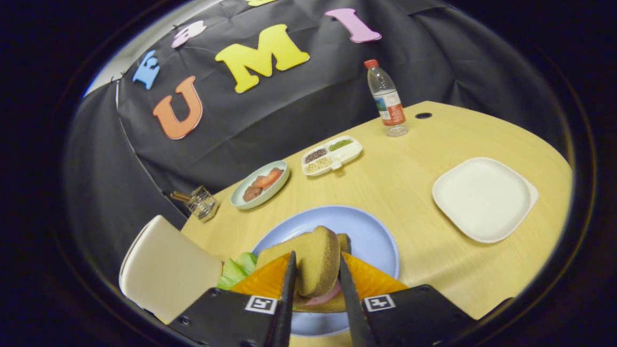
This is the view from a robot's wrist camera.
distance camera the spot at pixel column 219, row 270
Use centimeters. 22 centimeters or so.
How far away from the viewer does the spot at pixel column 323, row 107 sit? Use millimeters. 684 millimeters or so.
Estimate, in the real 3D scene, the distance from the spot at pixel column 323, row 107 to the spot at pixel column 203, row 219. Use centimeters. I get 69 centimeters.
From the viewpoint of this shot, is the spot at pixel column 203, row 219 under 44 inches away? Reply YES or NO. YES.
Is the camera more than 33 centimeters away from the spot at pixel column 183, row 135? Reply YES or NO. YES.
